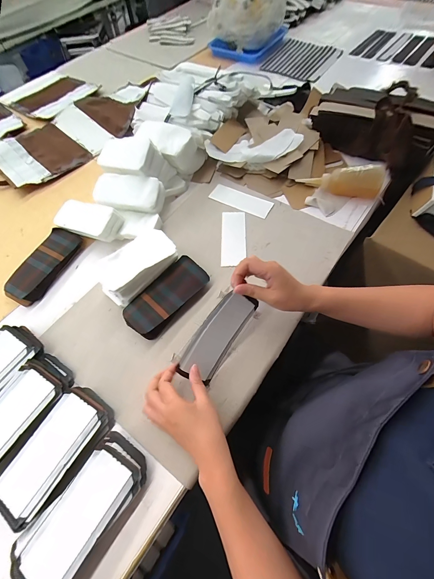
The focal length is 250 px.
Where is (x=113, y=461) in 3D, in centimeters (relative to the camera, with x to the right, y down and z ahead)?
(-14.2, 23.8, 33.2)

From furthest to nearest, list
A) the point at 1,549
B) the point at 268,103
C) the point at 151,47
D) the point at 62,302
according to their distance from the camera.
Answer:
the point at 151,47 > the point at 268,103 > the point at 62,302 > the point at 1,549

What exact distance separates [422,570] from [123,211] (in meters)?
0.634

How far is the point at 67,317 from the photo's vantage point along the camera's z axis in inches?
18.86

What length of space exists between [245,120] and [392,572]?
84.3cm

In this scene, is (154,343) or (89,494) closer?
(89,494)

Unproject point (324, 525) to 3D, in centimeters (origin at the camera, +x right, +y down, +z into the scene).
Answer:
(8.8, 19.5, 20.3)

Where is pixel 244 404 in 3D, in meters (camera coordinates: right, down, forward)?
(0.042, 0.183, 0.394)

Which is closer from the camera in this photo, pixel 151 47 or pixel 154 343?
pixel 154 343

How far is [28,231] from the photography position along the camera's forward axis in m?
0.587

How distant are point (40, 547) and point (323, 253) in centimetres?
62.7

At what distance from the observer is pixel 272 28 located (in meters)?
0.900

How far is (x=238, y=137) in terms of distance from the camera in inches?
27.32

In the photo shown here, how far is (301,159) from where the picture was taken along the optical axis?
2.018ft

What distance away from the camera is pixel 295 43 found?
3.501 ft

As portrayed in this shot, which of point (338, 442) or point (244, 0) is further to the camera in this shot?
point (244, 0)

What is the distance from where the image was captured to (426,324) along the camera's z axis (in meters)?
0.390

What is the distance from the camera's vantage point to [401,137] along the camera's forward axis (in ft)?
1.963

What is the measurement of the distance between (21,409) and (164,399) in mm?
234

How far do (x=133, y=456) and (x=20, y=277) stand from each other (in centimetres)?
40.2

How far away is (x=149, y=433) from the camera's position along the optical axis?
0.376m

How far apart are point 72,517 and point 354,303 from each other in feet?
1.602

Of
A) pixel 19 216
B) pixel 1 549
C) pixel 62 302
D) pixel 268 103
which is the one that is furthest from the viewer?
pixel 268 103
